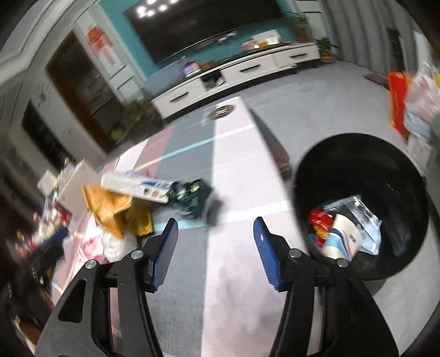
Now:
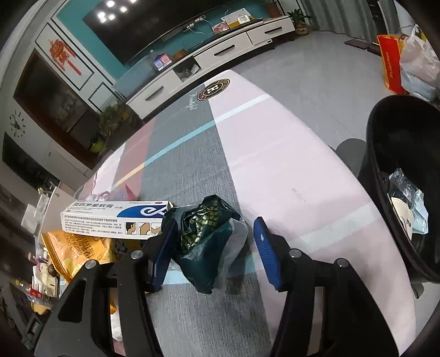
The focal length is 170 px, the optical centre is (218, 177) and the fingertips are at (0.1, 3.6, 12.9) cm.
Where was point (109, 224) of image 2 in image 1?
[134, 187]
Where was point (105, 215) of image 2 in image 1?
[132, 182]
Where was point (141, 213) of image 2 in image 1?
[155, 185]
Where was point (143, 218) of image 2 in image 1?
[156, 188]
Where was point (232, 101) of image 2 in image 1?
[232, 124]
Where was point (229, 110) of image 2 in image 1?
[228, 130]
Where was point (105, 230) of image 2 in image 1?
[130, 190]
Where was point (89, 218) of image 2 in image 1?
[121, 182]
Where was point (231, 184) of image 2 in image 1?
[213, 178]
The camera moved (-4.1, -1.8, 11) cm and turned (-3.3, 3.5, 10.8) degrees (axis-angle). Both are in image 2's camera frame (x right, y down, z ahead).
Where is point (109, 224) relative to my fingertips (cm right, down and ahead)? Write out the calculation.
Same point in image 1: (134, 187)
Lens distortion: too large to triangulate
Depth by eye: about 14.5 cm
Right of the camera: about -11.2 cm
Down from the camera: about 4.8 cm
From the fingertips = (right, down, depth) - fingertips = (-11.2, 4.8, 14.5) - (0.1, 3.6, 12.9) = (-11.3, 1.2, 1.6) cm
Would the fingertips close on that exact spot? no
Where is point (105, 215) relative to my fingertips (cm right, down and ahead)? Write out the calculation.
Same point in image 1: (132, 182)
Lens distortion: too large to triangulate
Depth by eye: about 14.7 cm
Right of the camera: about -11.9 cm
Down from the camera: about 4.0 cm
From the fingertips = (right, down, depth) - fingertips = (-11.9, 4.0, 14.7) - (0.1, 3.6, 12.9) = (-12.0, 0.4, 1.8) cm
Would the fingertips close on that exact spot? no
